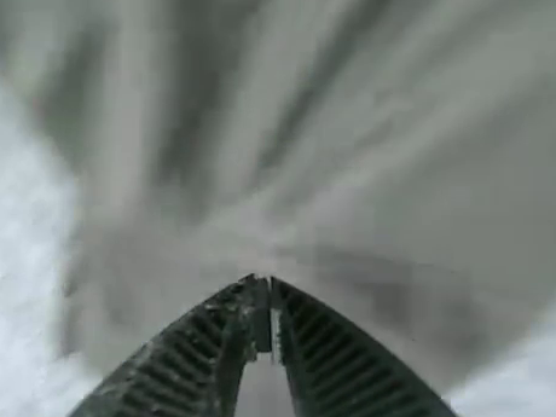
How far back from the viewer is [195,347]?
0.104 meters

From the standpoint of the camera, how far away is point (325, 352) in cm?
10.4

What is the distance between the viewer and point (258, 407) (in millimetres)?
189

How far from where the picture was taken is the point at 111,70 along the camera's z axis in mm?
142

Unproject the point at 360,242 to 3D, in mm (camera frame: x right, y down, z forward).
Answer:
(24, 10, 159)

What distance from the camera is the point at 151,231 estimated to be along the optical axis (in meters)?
0.163

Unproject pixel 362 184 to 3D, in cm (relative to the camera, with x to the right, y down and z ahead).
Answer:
(2.3, -0.7, 15.1)

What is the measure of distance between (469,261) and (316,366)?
7.8 centimetres

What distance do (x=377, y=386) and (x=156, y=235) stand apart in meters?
0.090

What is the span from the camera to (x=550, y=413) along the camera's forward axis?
0.597ft

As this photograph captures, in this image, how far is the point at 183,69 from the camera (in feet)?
0.462

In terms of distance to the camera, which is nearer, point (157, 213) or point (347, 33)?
point (347, 33)

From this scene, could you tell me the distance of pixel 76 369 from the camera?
0.187 m

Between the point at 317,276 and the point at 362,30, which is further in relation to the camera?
the point at 317,276

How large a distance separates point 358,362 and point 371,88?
0.234 feet

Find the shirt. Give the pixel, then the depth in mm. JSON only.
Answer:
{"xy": [352, 91], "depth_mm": 140}

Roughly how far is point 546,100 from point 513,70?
12 mm
